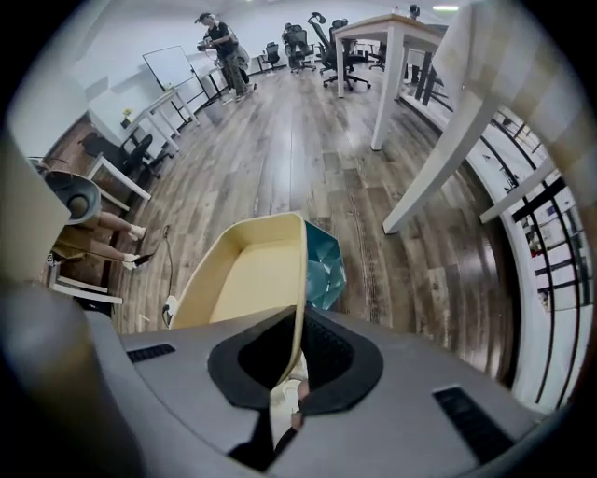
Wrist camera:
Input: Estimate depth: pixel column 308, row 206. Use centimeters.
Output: about 68.6 cm
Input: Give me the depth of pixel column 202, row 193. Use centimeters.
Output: about 89.9 cm
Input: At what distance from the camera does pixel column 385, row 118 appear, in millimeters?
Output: about 563 mm
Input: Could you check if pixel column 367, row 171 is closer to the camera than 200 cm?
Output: yep
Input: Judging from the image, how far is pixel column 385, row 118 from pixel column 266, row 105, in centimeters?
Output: about 158.5 cm
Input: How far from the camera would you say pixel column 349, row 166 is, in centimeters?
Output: about 74.5 cm
